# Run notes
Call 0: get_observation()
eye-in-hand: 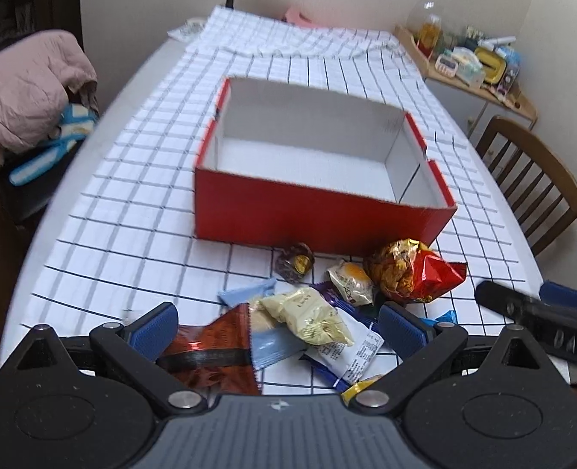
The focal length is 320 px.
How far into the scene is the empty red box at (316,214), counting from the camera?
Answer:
roughly 0.315 m
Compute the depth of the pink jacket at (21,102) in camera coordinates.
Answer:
roughly 0.617 m
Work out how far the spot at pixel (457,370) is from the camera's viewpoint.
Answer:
roughly 0.085 m
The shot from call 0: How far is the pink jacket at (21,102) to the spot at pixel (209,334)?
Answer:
roughly 0.915 m
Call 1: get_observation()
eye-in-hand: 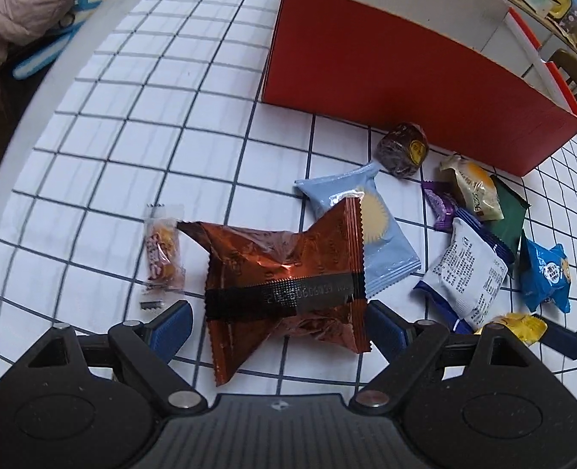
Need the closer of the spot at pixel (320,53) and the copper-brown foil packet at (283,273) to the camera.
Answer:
the copper-brown foil packet at (283,273)
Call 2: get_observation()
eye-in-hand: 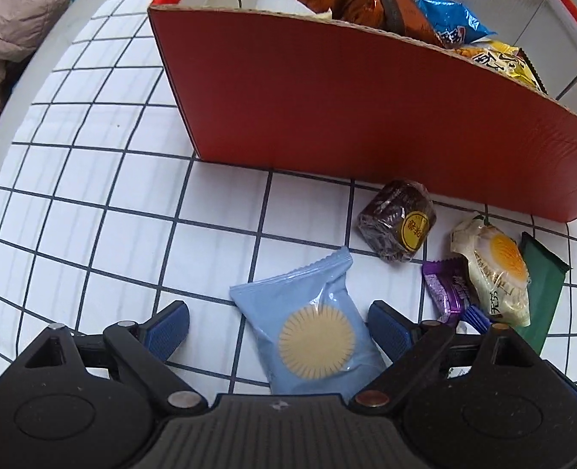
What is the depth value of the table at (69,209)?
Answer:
roughly 0.166 m
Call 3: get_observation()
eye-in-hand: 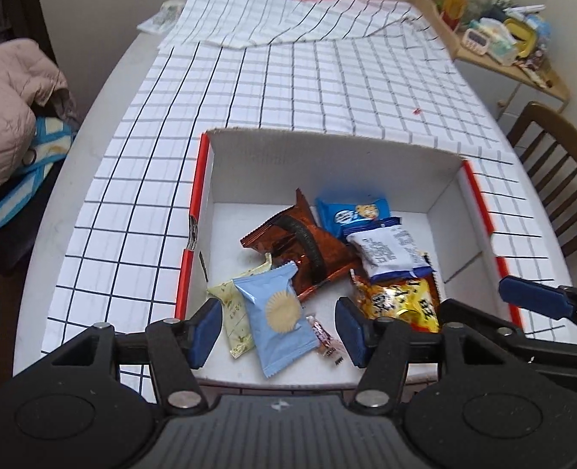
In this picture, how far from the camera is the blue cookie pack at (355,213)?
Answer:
roughly 0.331 m
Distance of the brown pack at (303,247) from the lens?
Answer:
roughly 0.283 m
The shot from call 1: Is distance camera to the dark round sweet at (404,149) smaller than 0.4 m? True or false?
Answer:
true
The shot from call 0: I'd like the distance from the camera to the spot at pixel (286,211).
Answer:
roughly 0.315 m
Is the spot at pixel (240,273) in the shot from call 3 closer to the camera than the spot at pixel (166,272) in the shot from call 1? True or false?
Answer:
false
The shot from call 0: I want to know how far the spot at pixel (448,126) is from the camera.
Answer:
roughly 0.687 m
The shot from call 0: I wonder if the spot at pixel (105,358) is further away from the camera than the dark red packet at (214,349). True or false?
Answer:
false
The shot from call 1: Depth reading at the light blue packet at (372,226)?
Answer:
roughly 0.195 m
